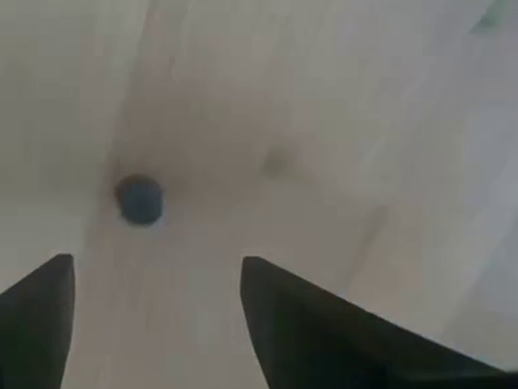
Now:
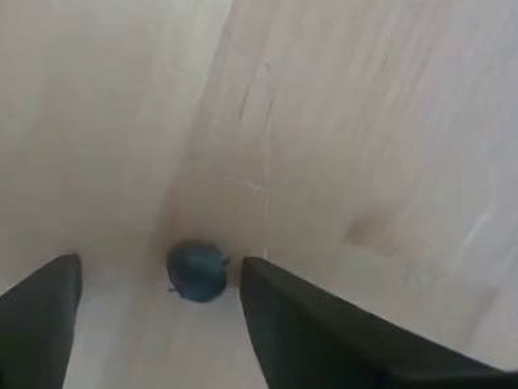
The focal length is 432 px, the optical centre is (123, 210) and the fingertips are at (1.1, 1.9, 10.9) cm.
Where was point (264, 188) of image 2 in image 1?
[191, 127]
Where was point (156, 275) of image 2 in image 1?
[108, 203]
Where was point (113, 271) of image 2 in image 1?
[73, 199]
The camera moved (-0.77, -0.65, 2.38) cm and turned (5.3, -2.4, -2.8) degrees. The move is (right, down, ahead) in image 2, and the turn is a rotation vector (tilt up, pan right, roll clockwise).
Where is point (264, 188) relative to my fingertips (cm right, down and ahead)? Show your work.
Match in image 1: (191, 127)
Lens distortion: small
Without the rotation = (191, 127) rotated by (-5.3, 2.4, 2.8) degrees = (212, 171)
Disparity in x = 212 − 264 = -52 px
Pixels from centre = 212 − 123 = 89 px
Depth = (focal length × move right − pixels from centre × move ahead) ÷ disparity = (432 × (-0.77) − 89 × 2.38) ÷ (-52) = (-332.64 − 211.82) ÷ (-52) = -544.46 ÷ (-52) = 10.5 cm
Right of the camera = (x − centre x) × depth ÷ focal length = (264 − 123) × 10.5 ÷ 432 = 3.4 cm
Down from the camera = (y − centre y) × depth ÷ focal length = (188 − 210) × 10.5 ÷ 432 = -0.5 cm
Offset = (right, down, depth) − fingertips = (3.4, -0.5, 10.5) − (1.1, 1.9, 10.9) = (2.3, -2.4, -0.4) cm
Between the fingers? no
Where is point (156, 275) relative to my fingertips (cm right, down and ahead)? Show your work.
Match in image 1: (108, 203)
Lens distortion: small
Without the rotation = (108, 203) rotated by (-5.3, 2.4, 2.8) degrees = (125, 243)
Disparity in y = 243 − 275 = -32 px
Pixels from centre = 243 − 210 = 33 px
Depth = (focal length × move down − pixels from centre × move ahead) ÷ disparity = (432 × (-0.65) − 33 × 2.38) ÷ (-32) = (-280.8 − 78.54) ÷ (-32) = -359.34 ÷ (-32) = 11.2 cm
Right of the camera = (x − centre x) × depth ÷ focal length = (156 − 123) × 11.2 ÷ 432 = 0.9 cm
Down from the camera = (y − centre y) × depth ÷ focal length = (275 − 210) × 11.2 ÷ 432 = 1.7 cm
Offset = (right, down, depth) − fingertips = (0.9, 1.7, 11.2) − (1.1, 1.9, 10.9) = (-0.2, -0.2, 0.3) cm
Between the fingers? yes
